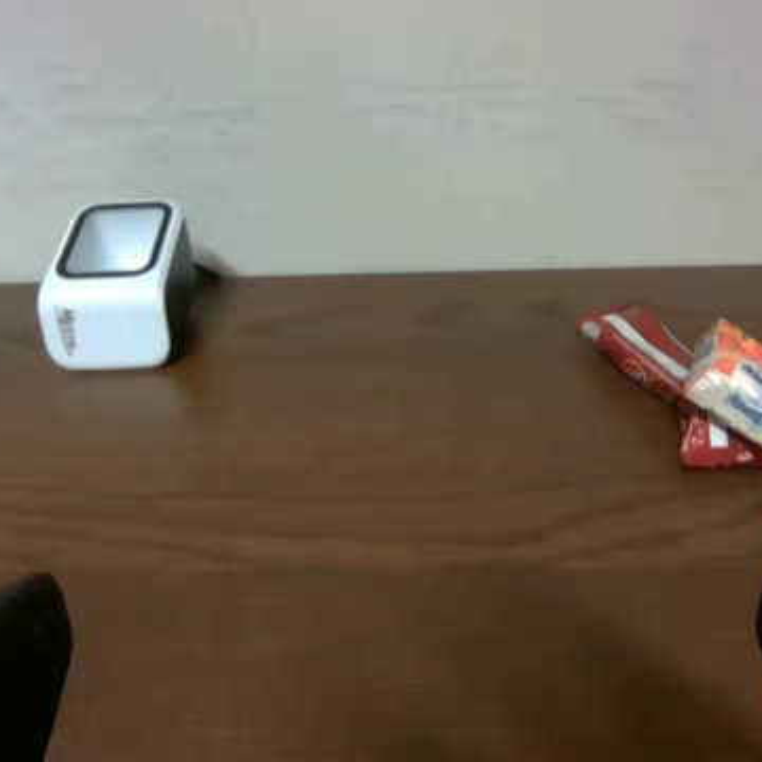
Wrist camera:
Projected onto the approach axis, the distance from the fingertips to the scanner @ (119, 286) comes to 370 millimeters.
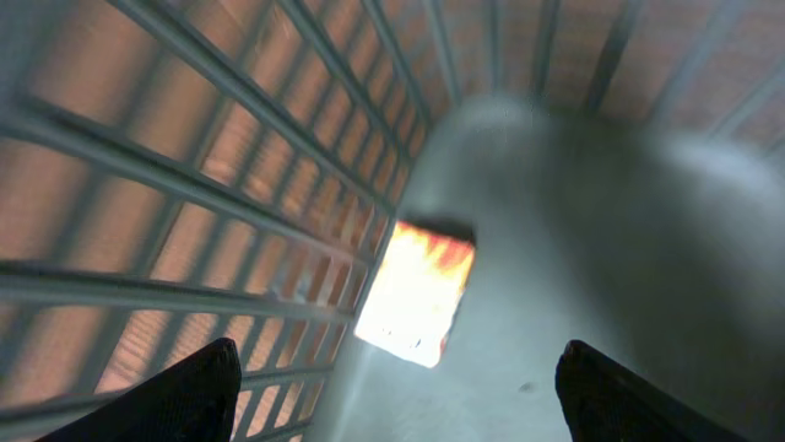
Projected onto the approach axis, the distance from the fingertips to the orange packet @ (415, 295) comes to 124 millimeters.
